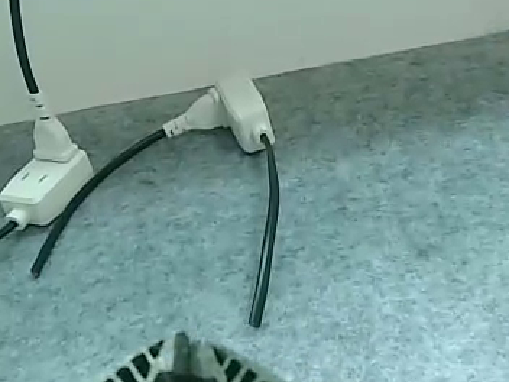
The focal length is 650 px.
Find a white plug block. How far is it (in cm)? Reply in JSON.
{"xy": [39, 191], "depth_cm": 33.9}
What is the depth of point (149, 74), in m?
0.438
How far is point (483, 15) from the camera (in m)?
0.441
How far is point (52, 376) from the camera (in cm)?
26.5
